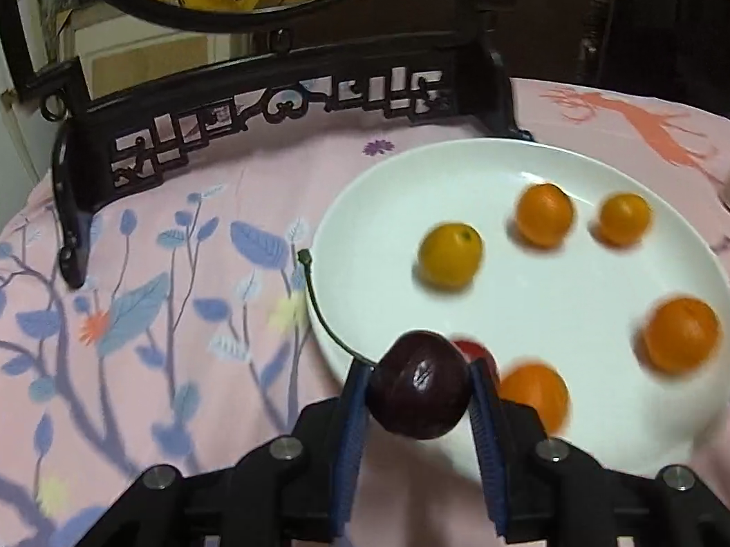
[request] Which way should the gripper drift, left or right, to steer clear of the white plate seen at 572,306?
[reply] left
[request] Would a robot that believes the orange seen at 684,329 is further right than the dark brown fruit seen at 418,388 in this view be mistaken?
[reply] no
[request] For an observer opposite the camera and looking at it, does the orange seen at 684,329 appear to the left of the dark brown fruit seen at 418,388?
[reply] yes
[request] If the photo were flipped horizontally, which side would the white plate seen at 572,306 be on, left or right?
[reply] left
